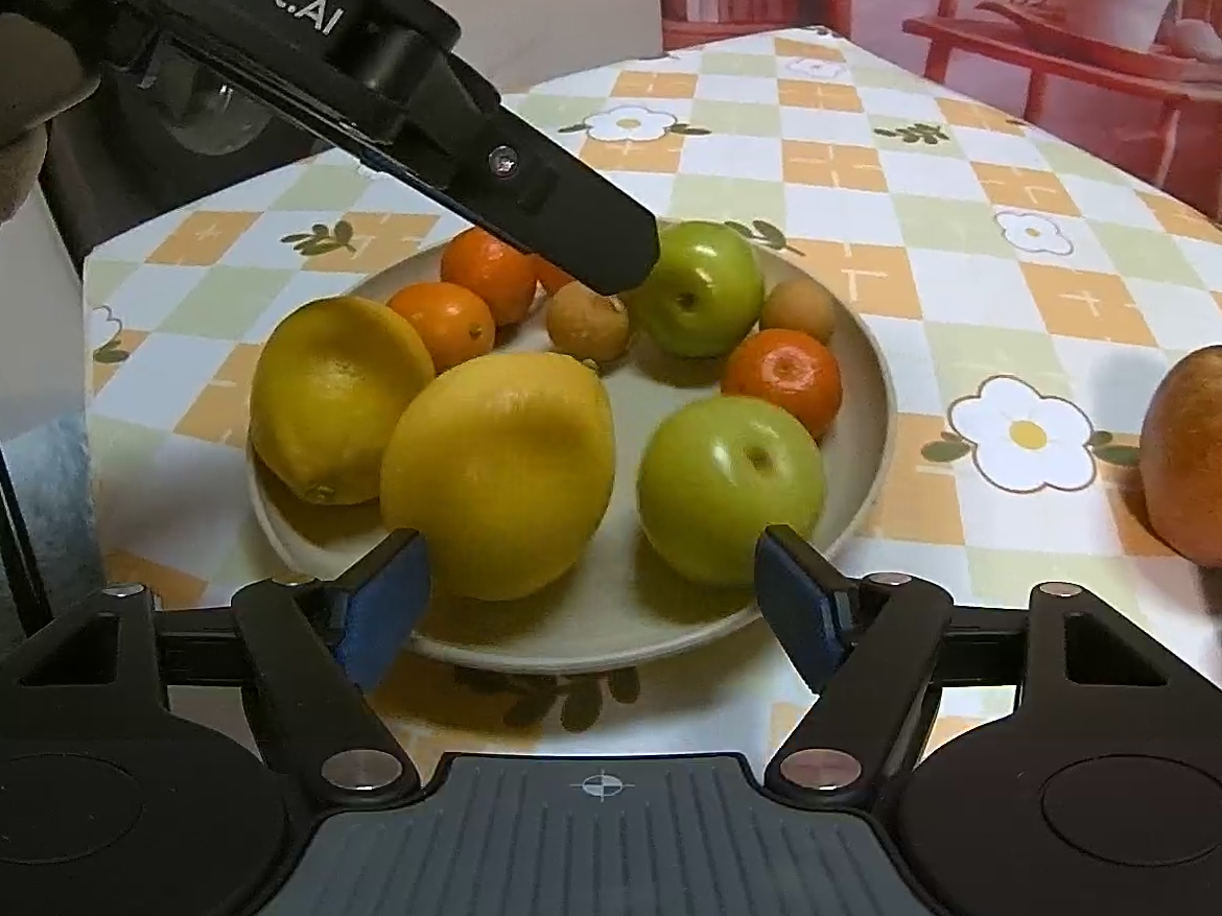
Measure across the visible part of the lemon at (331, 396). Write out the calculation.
True span ≈ 5.7 cm
Opposite edges: (288, 488), (377, 302)
Apparent span = √((377 − 288)² + (488 − 302)²) = 206 px
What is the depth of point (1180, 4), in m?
0.627
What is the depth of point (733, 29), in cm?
80.7
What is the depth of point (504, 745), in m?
0.172
